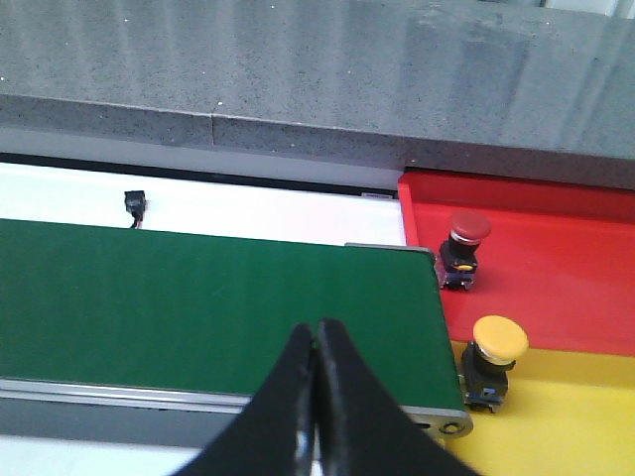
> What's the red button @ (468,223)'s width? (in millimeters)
Just about 36 mm.
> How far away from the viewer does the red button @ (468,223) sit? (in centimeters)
Close to 45 cm.
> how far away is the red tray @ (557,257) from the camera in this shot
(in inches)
About 21 in.
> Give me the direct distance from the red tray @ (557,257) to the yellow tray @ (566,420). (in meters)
The distance is about 0.20 m.
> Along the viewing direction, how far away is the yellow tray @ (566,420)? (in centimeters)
Roughly 38 cm.
